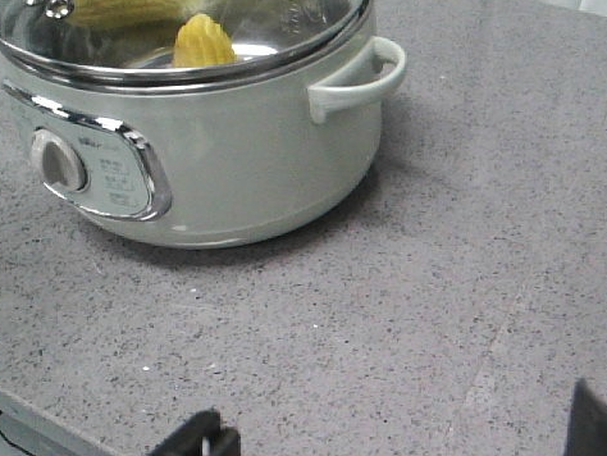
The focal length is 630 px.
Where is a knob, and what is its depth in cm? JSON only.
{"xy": [59, 165], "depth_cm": 36.9}
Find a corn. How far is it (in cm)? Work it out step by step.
Location: (204, 44)
Opposite edges: (176, 40), (229, 40)
Size in the image = 229 − 176 = 53 px
Actual size ≈ 3.8 cm
Depth = focal length × actual size / size in the image = 630 × 3.8 / 53 = 45.2 cm
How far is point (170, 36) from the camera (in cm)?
51.7
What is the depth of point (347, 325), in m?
0.40
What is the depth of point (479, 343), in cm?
39.2
